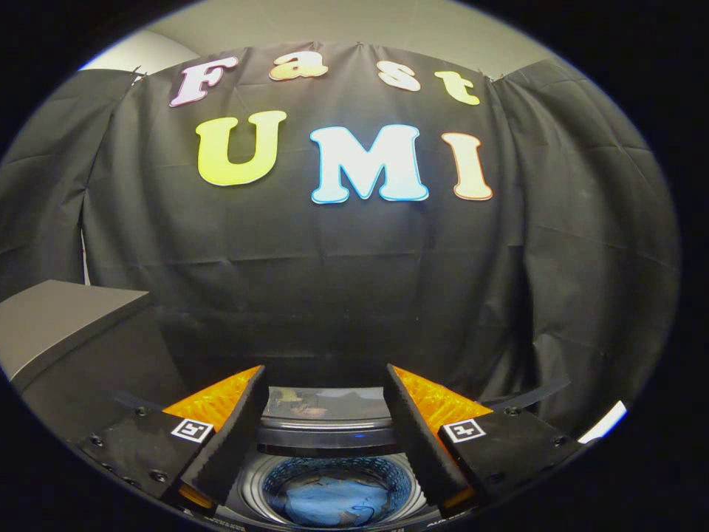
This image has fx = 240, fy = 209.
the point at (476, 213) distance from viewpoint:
28.0 in
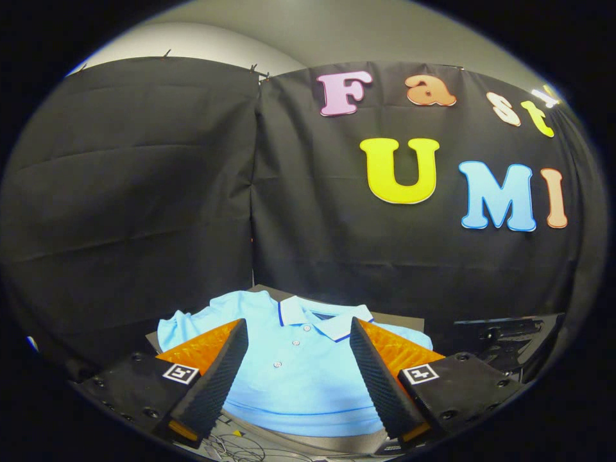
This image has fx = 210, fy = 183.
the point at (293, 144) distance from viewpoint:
34.6 in
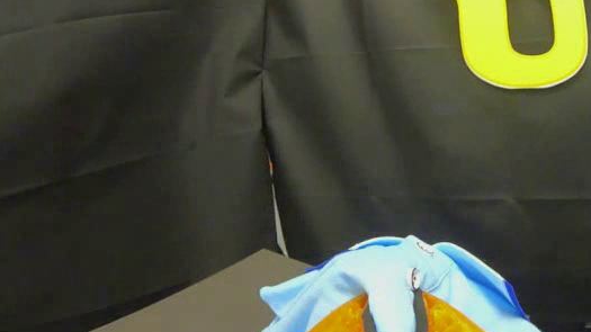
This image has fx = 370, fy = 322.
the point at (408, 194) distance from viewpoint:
34.6 in
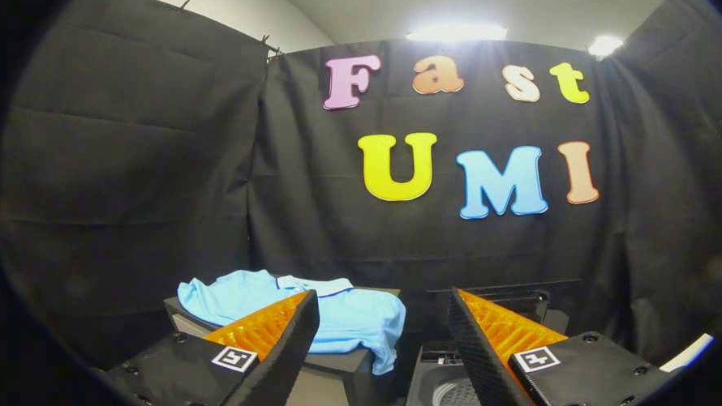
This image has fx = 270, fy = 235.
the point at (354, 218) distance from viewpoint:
43.6 in
